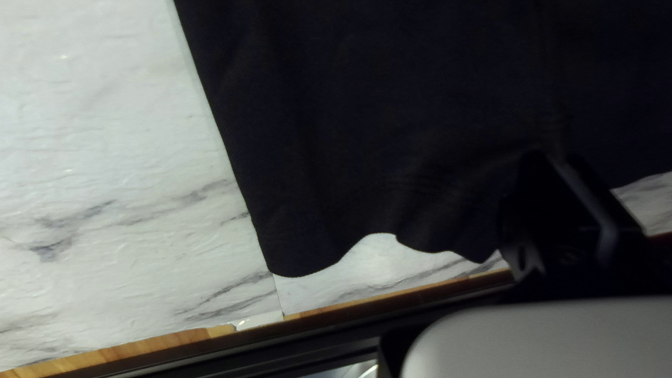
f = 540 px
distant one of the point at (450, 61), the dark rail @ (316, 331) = The dark rail @ (316, 331).
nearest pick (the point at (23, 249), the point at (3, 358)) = The point at (23, 249).
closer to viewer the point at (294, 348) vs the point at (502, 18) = The point at (502, 18).
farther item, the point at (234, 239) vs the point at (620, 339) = The point at (234, 239).
